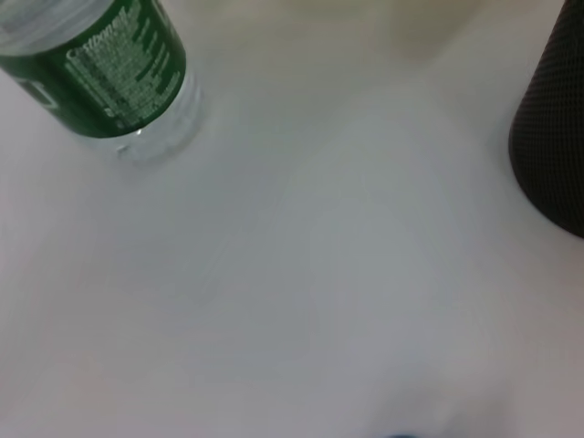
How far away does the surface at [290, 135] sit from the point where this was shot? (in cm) 23.1
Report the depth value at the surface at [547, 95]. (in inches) 6.9
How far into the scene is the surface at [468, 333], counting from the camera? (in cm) 19.4
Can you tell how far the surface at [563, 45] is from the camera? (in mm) 161
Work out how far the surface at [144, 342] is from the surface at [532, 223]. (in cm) 15.1
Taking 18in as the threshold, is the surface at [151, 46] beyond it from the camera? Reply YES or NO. NO
